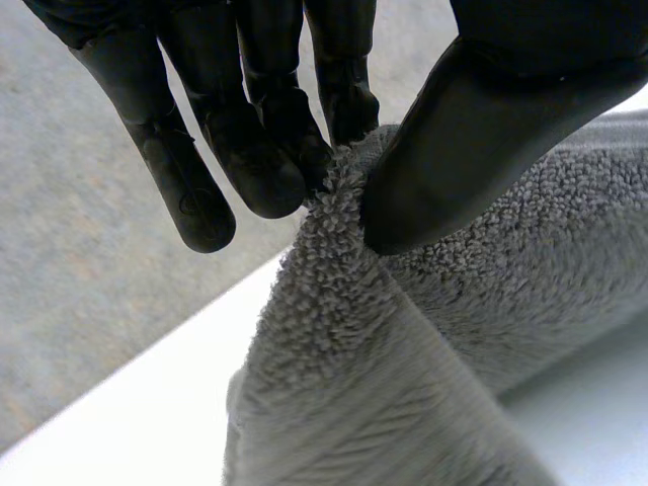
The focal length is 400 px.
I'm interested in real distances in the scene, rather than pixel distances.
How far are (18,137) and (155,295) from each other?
0.872 feet

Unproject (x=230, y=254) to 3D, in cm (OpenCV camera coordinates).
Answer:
(-15.3, 1.3, 64.2)

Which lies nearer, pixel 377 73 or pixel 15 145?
pixel 15 145

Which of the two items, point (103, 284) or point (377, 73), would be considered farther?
point (377, 73)

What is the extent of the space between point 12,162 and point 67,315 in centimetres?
20.8

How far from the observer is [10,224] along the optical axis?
19.59 inches

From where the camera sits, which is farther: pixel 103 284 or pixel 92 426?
pixel 103 284

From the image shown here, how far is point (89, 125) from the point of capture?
20.91 inches

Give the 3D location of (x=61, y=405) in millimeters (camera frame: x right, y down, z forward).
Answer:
(-361, 218, 539)

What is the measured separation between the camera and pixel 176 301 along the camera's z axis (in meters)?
0.605

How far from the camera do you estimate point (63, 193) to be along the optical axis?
52.2 centimetres

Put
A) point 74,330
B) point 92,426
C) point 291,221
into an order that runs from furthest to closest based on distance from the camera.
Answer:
point 291,221 > point 74,330 > point 92,426

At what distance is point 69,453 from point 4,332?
189 millimetres

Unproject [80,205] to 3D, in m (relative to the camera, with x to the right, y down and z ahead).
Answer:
(-0.331, -0.056, 0.533)

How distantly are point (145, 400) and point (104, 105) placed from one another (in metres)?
0.390

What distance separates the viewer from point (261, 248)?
0.667 m

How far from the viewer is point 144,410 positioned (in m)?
0.434

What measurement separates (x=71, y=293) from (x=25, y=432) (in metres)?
0.191

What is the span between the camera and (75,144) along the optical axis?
1.721 feet

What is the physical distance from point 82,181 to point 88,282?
0.455 feet

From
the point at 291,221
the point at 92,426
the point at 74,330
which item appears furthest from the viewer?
the point at 291,221

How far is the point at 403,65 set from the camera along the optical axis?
0.785 m

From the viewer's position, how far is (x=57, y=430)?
49.3 centimetres
